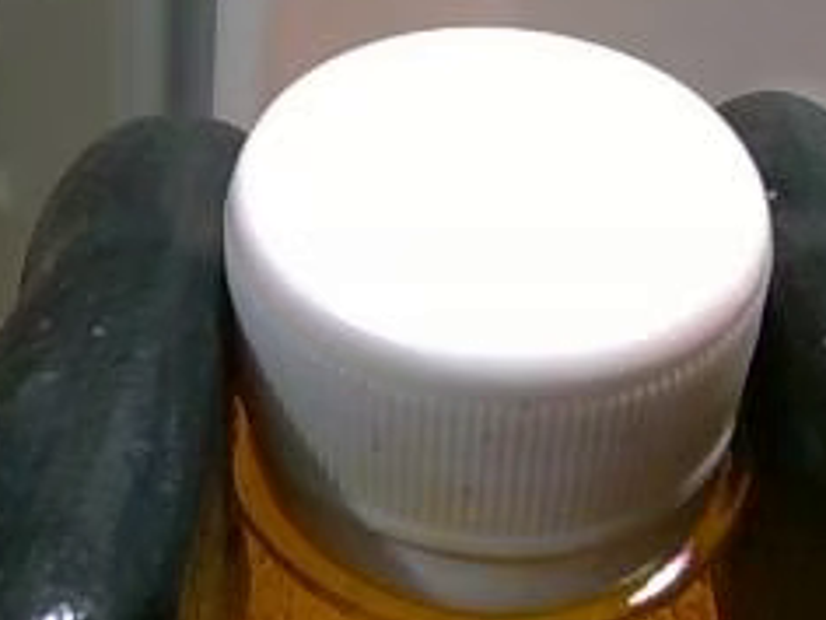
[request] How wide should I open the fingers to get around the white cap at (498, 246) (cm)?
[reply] 2.5 centimeters
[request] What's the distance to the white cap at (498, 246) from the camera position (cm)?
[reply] 6.9 centimeters
